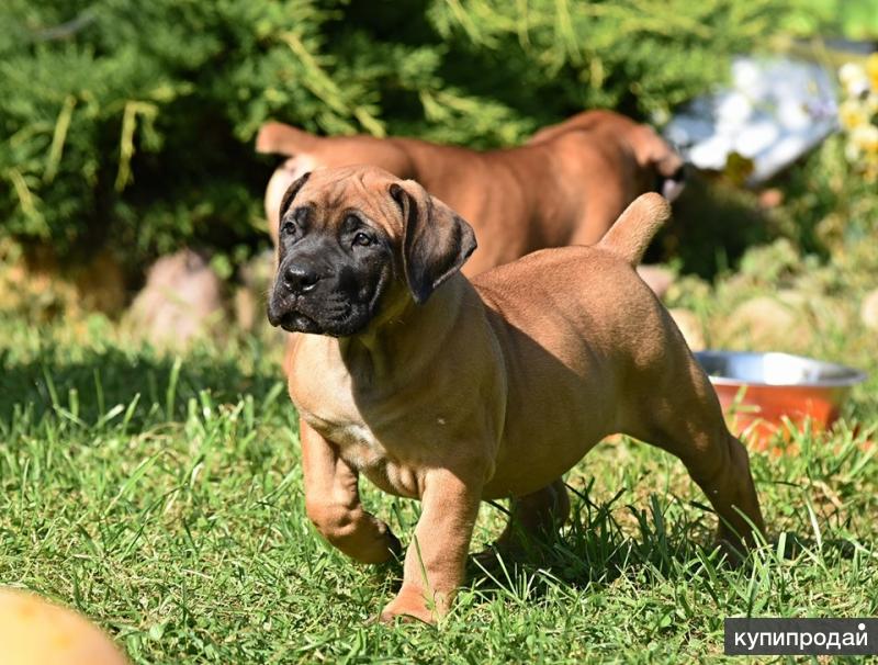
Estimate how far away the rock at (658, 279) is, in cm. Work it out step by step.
Opposite edges: (639, 266), (664, 295)
True span ≈ 23.6 cm
Apparent span = √((664 - 639)² + (295 - 266)²) = 38 px
Focal length ≈ 1410 px
Distance = focal length × true span / apparent span = 1410 × 23.6 / 38 = 875.7 cm
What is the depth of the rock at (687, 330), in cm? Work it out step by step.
Opposite edges: (677, 308), (702, 350)
True span ≈ 27.3 cm
Apparent span = √((702 - 677)² + (350 - 308)²) = 49 px
Distance = focal length × true span / apparent span = 1410 × 27.3 / 49 = 785.6 cm
